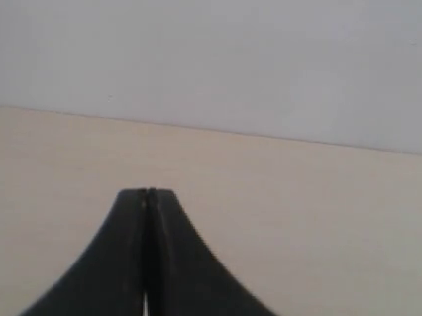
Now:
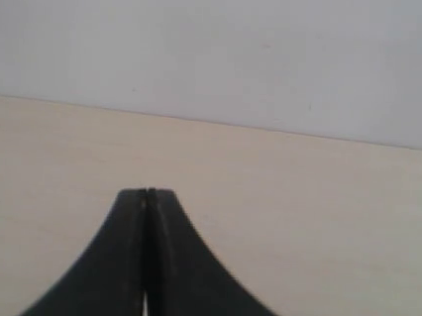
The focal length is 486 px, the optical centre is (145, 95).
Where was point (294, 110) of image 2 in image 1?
[266, 115]
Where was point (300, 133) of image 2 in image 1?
[272, 137]
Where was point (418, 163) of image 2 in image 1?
[385, 165]
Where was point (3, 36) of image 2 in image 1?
out of view
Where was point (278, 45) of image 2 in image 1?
[249, 51]
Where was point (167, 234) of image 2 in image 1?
on the gripper
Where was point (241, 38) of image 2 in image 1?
[212, 44]
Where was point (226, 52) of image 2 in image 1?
[198, 59]
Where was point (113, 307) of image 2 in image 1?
on the gripper
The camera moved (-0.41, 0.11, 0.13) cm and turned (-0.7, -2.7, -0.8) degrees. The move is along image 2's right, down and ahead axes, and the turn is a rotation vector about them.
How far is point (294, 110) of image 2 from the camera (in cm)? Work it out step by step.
Match in image 1: (266, 115)
Lens distortion: small
With the camera's turn undone = (266, 115) rotated by (0.7, 2.7, 0.8) degrees = (290, 111)
Shift in x = 290 − 294 = -4 px, too small to triangulate
Depth by eye ≈ 65.8 cm
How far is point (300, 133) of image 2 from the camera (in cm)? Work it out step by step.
Match in image 1: (272, 137)
Lens distortion: small
With the camera's turn undone = (272, 137) rotated by (0.7, 2.7, 0.8) degrees = (296, 134)
Shift in x = 296 − 300 = -4 px, too small to triangulate
Depth by eye ≈ 67.6 cm
